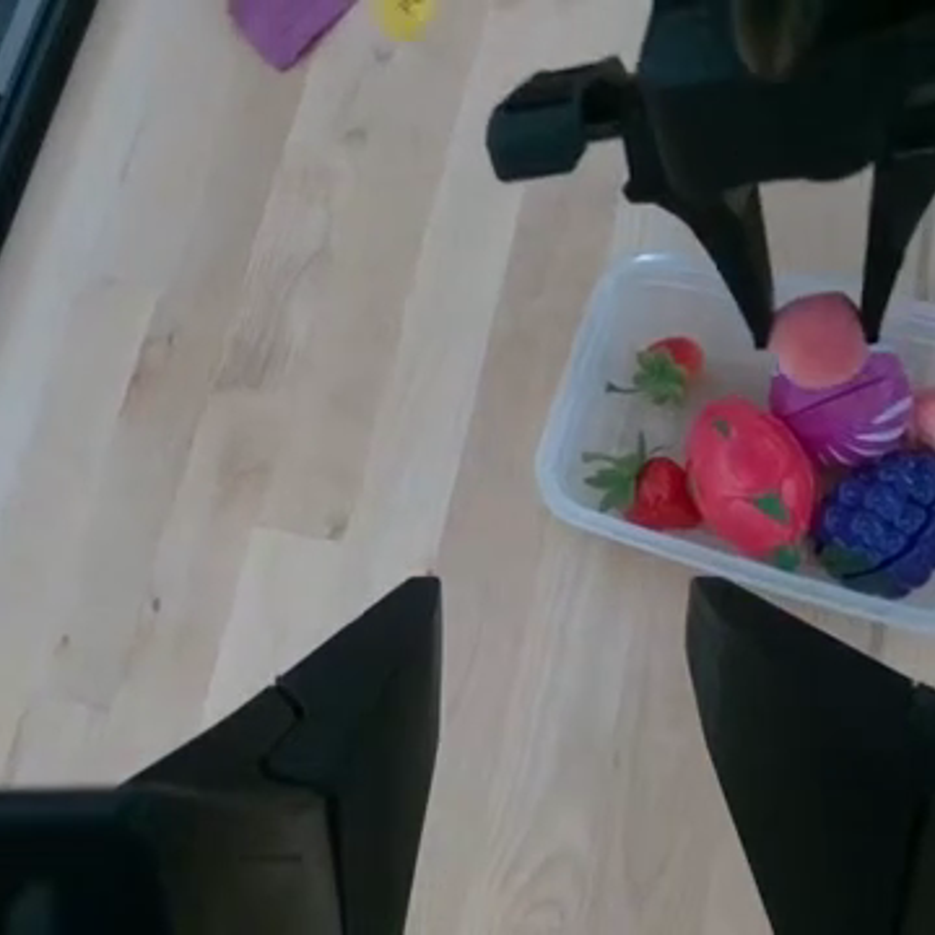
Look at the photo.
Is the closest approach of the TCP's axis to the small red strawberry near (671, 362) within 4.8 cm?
No
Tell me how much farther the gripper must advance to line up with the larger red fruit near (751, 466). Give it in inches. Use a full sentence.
The axial distance from the jaws to the larger red fruit near (751, 466) is 8.0 in.
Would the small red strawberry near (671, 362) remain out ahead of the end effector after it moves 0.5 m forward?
No
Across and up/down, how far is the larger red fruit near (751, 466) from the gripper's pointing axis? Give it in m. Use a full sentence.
In the end effector's frame, pointing the fingers straight at the larger red fruit near (751, 466) calls for a shift of 0.086 m right and 0.049 m down.
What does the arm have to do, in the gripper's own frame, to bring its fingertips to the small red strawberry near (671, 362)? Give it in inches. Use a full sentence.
In the end effector's own frame, reaching the small red strawberry near (671, 362) takes a move of 2.6 in right, 1.0 in down and 10.6 in forward.
